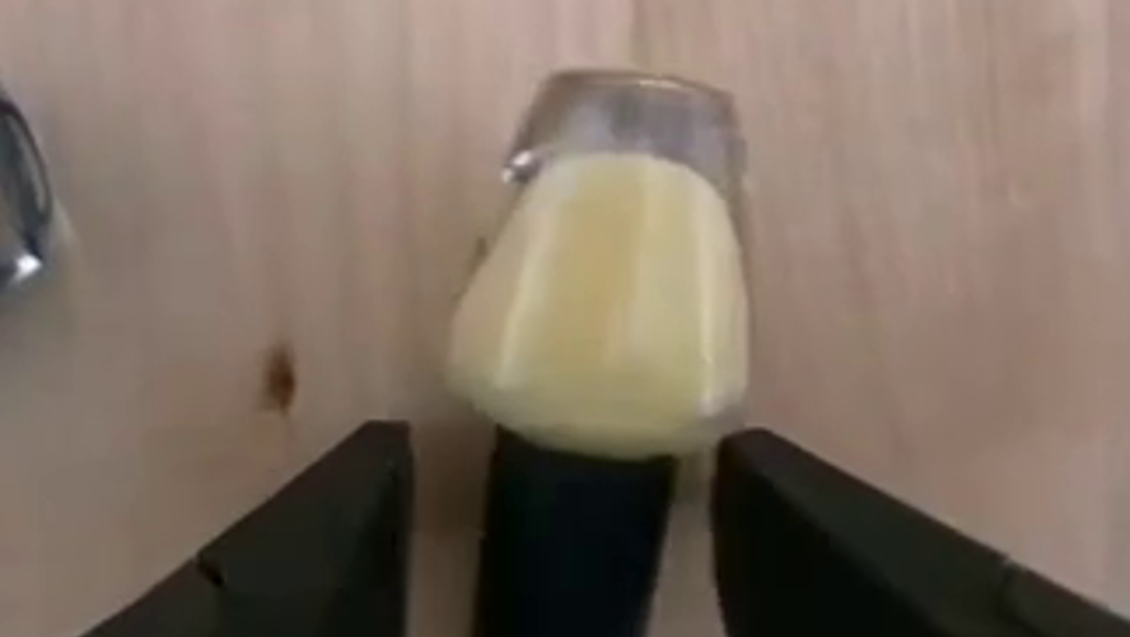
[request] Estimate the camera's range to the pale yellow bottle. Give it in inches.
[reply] 3.3
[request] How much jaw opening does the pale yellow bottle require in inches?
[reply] 0.8
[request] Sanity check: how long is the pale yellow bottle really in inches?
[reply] 1.3
